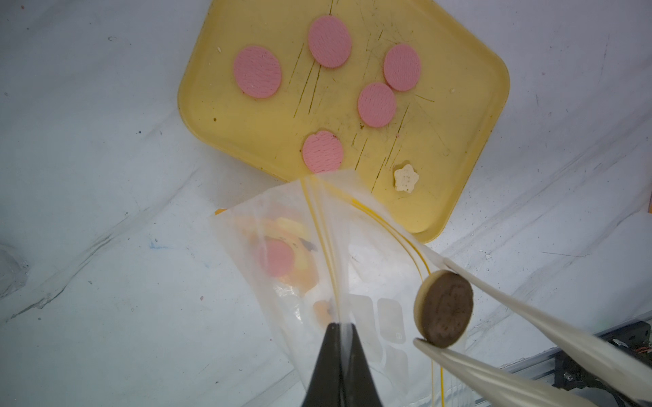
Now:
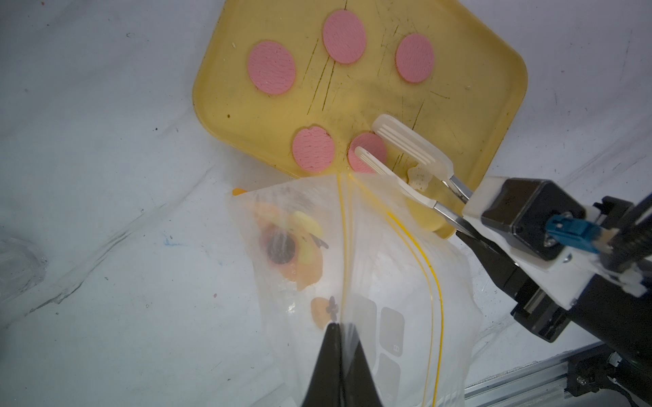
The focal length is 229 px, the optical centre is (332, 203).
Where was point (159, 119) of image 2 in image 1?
[143, 122]
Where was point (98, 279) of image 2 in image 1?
[82, 284]
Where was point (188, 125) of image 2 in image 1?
[173, 128]
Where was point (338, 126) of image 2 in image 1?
[324, 129]
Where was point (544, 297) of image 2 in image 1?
moved
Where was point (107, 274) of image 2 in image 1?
[91, 278]
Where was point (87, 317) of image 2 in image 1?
[70, 322]
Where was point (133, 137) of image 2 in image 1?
[117, 140]
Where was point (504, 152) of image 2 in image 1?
[489, 154]
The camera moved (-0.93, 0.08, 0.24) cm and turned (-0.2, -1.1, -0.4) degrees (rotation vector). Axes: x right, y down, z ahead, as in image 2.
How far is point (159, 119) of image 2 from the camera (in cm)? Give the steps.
Same point in image 1: (143, 122)
Lens distortion: small
Without the rotation = (143, 122) rotated by (0.2, 1.1, 0.4) degrees = (151, 121)
Shift in x = 151 - 159 = -8 px, too small to triangulate
Depth: about 20.2 cm
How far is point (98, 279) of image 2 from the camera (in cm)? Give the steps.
Same point in image 1: (82, 284)
Lens distortion: small
Without the rotation = (82, 284) rotated by (0.2, 1.1, 0.4) degrees = (91, 280)
Shift in x = 91 - 98 = -7 px, too small to triangulate
Depth: about 21.8 cm
